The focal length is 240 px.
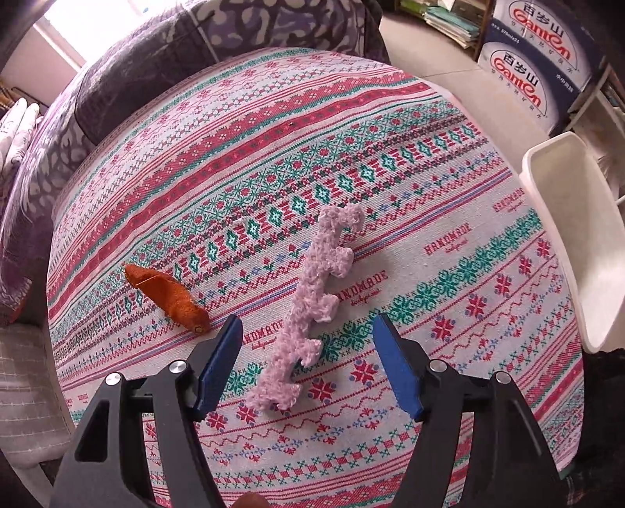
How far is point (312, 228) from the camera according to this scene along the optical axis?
0.15 meters

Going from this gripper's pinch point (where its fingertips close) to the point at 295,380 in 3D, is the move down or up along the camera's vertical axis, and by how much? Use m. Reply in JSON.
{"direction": "down", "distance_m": 0.041}

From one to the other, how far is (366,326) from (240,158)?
0.511 ft

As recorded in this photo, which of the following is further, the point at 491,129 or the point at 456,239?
the point at 491,129

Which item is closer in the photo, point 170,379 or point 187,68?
point 170,379

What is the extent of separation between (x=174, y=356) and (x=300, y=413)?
0.338 feet

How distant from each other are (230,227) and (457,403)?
0.17 m

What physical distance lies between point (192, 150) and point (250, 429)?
231mm

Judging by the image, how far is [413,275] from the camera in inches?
5.46

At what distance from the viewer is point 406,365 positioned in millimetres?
78

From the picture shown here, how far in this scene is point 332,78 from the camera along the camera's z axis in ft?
0.60

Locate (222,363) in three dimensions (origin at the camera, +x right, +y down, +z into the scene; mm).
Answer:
(-36, 44, 89)

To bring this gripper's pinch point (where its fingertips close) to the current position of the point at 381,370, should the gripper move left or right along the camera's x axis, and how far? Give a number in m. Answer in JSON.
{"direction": "right", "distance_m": 0.045}

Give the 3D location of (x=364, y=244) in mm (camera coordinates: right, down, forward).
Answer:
(35, -9, 148)

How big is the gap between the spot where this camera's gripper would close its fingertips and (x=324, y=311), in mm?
12

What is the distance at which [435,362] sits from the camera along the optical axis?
0.07 metres

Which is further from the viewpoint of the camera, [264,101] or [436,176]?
[264,101]

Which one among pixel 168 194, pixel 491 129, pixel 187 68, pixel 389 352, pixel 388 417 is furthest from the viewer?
pixel 491 129

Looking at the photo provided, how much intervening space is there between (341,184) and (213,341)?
12.5cm

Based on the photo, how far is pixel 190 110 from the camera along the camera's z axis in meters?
0.20

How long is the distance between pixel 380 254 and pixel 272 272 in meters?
0.07

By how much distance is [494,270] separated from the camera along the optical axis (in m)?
0.13

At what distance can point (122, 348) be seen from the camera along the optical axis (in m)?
0.16

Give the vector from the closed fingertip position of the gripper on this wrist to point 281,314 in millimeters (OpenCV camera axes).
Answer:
(-17, 0, 16)

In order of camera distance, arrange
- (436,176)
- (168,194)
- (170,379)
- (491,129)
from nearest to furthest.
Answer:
(170,379) < (436,176) < (168,194) < (491,129)

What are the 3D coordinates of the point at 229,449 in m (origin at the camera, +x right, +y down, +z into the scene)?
(-0.059, 0.142, 0.130)

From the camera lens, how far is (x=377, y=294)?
0.14 m
